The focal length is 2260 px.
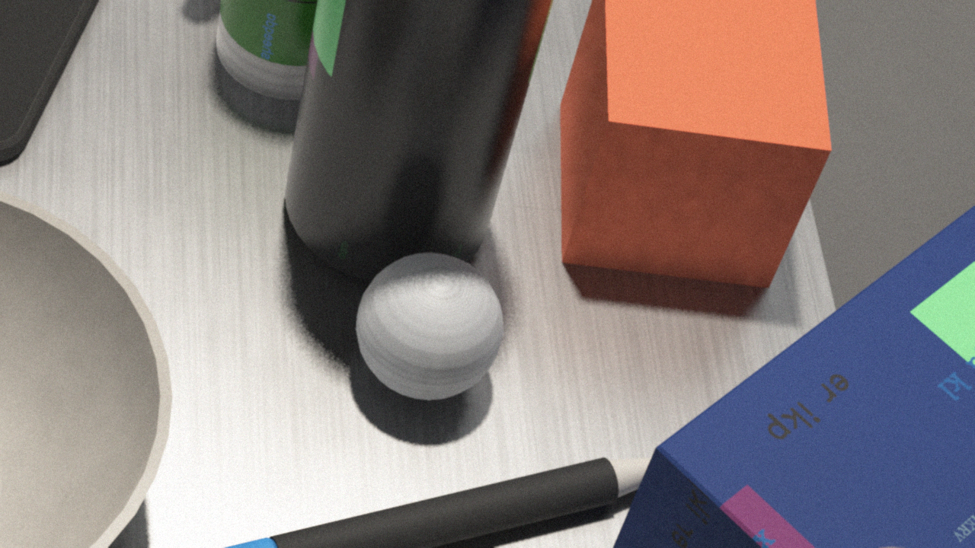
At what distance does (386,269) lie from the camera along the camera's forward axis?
23.97 inches

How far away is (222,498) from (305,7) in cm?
14.9

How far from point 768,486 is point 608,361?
4.28 inches

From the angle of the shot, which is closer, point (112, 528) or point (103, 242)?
point (112, 528)

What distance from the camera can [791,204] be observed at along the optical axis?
2.102 feet

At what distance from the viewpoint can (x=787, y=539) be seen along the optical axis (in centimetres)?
53.5

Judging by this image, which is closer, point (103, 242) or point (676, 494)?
point (676, 494)

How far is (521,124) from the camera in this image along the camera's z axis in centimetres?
69.3

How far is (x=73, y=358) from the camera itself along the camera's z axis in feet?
1.92

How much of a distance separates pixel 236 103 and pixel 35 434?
0.449 feet

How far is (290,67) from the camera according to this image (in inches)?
26.43

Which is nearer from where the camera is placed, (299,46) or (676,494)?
(676,494)

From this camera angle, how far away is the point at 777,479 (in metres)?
0.55

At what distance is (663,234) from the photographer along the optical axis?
25.66 inches

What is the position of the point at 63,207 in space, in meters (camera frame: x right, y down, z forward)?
(-0.120, -0.019, 0.642)

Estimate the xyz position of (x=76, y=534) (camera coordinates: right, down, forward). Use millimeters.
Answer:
(-101, 64, 556)

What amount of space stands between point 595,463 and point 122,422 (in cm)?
12.7
